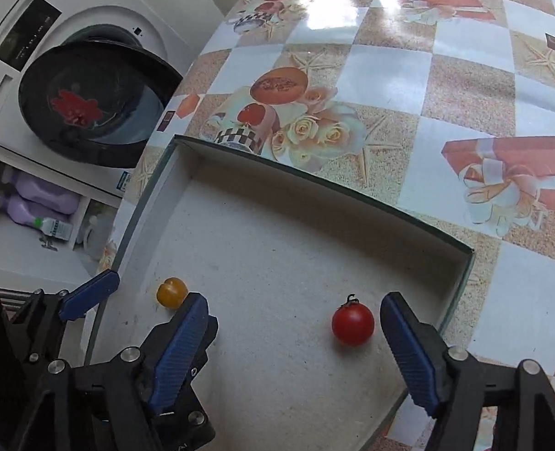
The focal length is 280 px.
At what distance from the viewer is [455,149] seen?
0.14 meters

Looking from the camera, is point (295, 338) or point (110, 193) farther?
point (110, 193)

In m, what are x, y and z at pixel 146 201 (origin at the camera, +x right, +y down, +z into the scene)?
(-0.100, -0.018, 0.198)

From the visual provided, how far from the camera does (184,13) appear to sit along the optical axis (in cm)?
82.7

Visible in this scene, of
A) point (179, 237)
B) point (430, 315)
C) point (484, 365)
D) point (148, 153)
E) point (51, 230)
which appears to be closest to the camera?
point (484, 365)

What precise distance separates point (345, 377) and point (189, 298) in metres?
0.09

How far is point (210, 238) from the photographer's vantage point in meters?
0.20

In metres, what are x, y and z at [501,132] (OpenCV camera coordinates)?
(0.138, -0.058, 0.127)

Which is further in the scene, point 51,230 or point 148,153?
point 51,230

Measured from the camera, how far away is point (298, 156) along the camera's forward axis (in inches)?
7.33

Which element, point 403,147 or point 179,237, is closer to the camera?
point 403,147

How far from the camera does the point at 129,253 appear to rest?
0.20 m

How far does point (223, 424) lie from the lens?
0.16 m

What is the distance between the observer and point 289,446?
5.32 inches

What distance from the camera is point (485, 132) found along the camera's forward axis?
132 millimetres

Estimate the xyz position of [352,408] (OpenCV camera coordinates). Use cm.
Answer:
(4.0, 10.2, 12.9)

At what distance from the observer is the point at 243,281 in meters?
0.18

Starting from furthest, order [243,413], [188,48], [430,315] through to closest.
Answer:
[188,48]
[243,413]
[430,315]

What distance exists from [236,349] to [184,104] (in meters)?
0.24

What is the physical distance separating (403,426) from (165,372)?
0.429 ft

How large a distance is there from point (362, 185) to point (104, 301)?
21.5 centimetres

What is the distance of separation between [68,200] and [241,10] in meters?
0.83

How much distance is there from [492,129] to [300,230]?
0.14 metres
